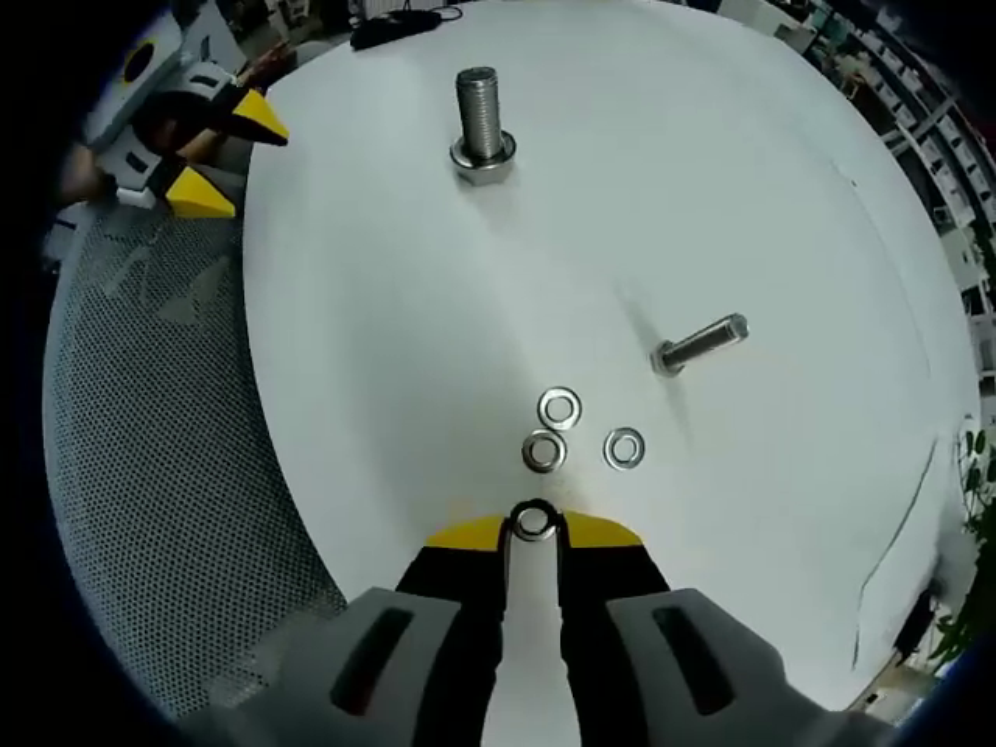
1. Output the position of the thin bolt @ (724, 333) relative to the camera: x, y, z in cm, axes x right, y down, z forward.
(6.8, -1.2, 9.3)
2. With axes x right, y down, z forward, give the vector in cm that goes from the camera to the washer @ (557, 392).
(1.8, 1.0, 14.5)
